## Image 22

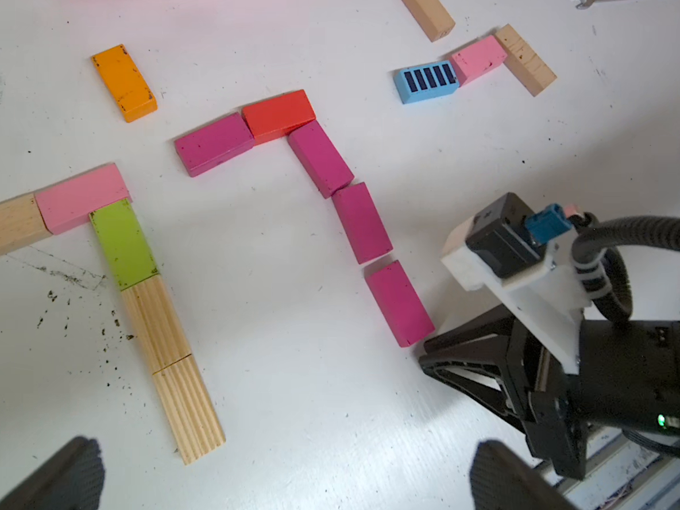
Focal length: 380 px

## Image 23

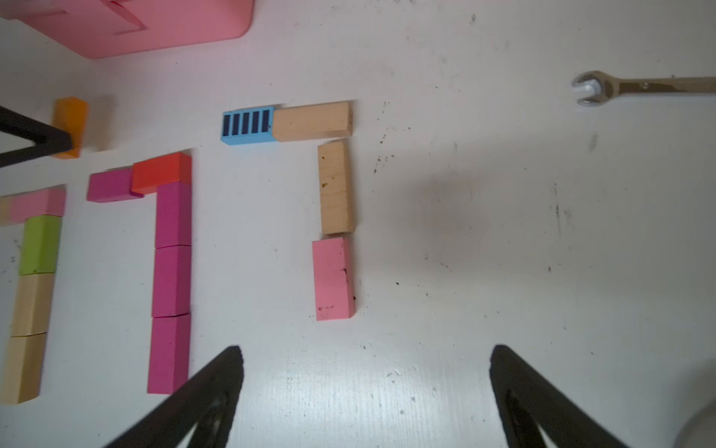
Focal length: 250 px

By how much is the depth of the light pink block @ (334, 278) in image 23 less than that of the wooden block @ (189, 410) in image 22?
5.0 centimeters.
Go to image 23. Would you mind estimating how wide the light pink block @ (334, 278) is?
Approx. 3.2 centimeters.
